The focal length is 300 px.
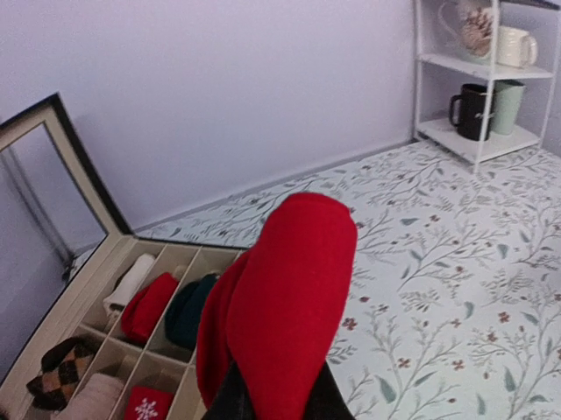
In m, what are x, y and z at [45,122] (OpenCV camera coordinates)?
(-0.304, -0.109, 0.299)

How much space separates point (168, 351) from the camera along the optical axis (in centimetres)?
30.5

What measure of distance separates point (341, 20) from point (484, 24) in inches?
11.31

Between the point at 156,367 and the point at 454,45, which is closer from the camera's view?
the point at 156,367

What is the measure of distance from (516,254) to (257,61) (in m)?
0.52

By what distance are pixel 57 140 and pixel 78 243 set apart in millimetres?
247

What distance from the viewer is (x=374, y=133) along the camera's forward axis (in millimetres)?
649

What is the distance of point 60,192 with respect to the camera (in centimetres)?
38.3

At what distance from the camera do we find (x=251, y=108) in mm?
517

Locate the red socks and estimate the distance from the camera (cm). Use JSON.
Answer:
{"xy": [280, 297], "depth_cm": 7.5}

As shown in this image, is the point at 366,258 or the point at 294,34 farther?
the point at 294,34

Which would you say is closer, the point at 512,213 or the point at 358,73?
the point at 512,213

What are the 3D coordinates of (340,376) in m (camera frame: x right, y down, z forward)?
(0.065, 0.177, 0.272)

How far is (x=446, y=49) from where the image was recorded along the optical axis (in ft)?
1.82

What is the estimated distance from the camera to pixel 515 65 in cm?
45.3

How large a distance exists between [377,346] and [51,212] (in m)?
0.53

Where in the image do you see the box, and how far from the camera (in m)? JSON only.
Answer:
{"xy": [70, 301], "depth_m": 0.325}

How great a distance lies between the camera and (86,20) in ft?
1.08

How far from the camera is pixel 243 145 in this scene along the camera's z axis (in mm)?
551
